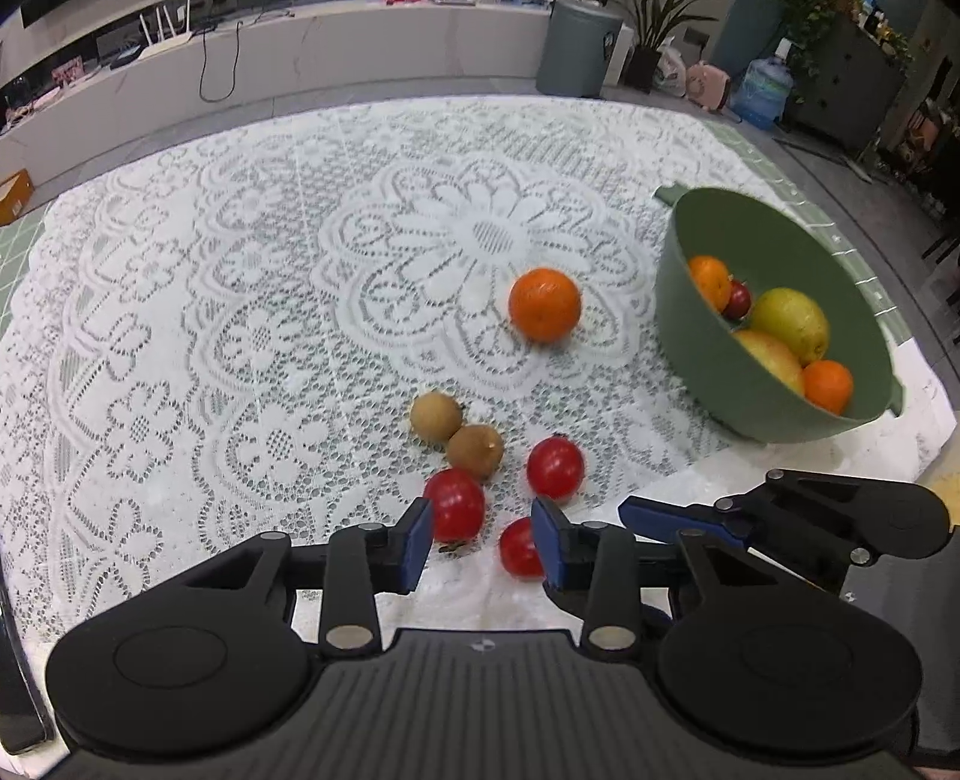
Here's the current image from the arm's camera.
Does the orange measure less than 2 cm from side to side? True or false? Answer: false
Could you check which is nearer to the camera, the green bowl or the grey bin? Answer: the green bowl
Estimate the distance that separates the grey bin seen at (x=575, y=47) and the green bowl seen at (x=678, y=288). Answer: approximately 152.1 cm
